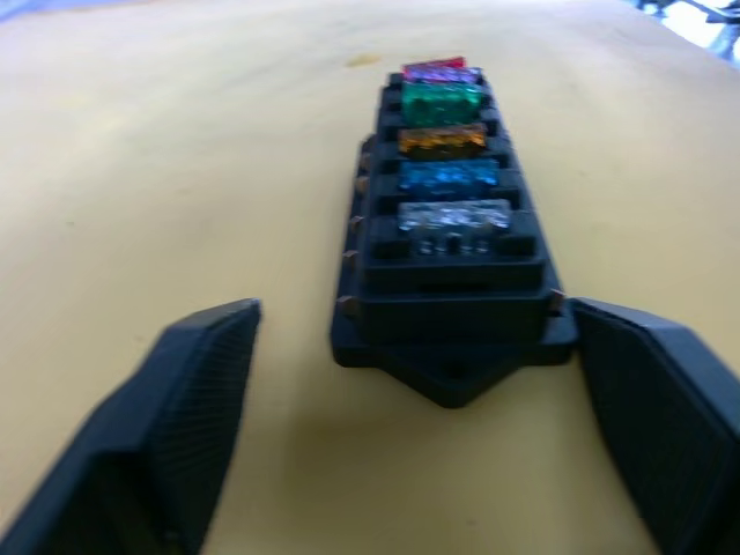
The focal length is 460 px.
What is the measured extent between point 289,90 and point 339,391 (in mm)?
180

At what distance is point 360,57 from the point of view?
0.851ft

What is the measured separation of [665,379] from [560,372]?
32 mm

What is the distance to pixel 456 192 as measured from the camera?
109mm

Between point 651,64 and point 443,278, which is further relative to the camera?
point 651,64

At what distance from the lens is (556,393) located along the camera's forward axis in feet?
0.308

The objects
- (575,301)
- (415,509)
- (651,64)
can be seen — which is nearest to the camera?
(415,509)

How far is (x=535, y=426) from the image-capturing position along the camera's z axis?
0.293 feet

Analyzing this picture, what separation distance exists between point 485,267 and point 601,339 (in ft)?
0.088

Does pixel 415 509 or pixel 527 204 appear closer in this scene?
pixel 415 509

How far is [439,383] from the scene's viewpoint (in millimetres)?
88

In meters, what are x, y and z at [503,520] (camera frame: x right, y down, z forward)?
(0.023, 0.042, 0.076)

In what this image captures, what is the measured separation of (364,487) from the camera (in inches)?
3.21

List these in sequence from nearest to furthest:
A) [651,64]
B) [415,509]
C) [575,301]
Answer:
[415,509]
[575,301]
[651,64]

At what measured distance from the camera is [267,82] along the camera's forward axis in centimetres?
24.1

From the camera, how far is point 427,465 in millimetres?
85

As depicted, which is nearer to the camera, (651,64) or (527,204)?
(527,204)

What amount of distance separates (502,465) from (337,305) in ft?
0.160

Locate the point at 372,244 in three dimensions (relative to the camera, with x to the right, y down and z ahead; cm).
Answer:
(0.1, -0.6, 9.4)

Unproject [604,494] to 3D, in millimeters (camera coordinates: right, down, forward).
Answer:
(41, 38, 78)

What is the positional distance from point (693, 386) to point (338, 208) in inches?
4.35

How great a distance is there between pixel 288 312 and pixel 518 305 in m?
0.057

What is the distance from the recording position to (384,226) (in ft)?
0.321
